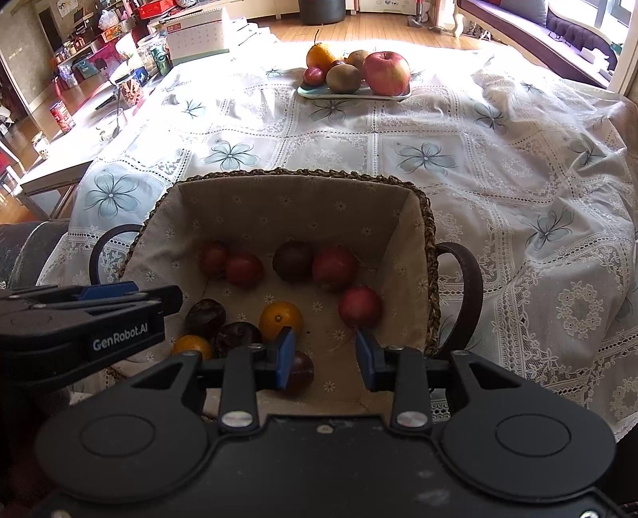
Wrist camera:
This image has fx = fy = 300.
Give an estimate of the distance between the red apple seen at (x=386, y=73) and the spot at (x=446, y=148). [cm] Somewhere around 14.2 cm.
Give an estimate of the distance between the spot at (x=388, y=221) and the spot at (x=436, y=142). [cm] Somewhere around 20.6 cm.
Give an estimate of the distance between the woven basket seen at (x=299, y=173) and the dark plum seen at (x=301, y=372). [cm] Somewhere around 15.8 cm.
